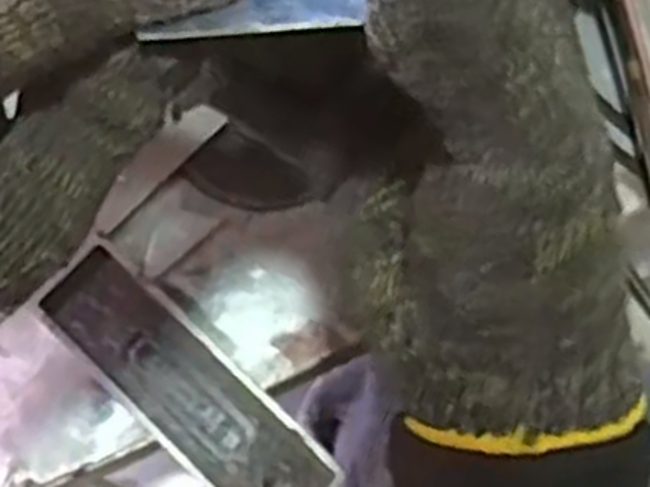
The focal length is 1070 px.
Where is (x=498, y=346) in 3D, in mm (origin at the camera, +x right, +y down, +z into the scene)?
(41, 24, 262)

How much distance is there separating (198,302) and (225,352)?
0.084 feet

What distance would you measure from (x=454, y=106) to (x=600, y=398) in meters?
0.09

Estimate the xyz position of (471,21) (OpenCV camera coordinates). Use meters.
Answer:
(0.029, -0.045, 0.214)

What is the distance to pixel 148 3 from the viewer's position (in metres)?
0.21

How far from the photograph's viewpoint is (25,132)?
0.22 metres

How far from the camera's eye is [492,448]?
27.8 cm

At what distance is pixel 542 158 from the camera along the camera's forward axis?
231 mm

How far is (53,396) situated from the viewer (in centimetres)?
45.4

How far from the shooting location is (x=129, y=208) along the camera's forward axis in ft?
1.54

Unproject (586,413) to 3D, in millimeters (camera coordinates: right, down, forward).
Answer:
(63, 41, 270)

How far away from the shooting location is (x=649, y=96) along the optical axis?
49.0cm

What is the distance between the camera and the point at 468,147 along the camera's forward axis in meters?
0.23

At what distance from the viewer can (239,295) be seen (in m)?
0.47

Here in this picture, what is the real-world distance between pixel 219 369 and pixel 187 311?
0.03 metres
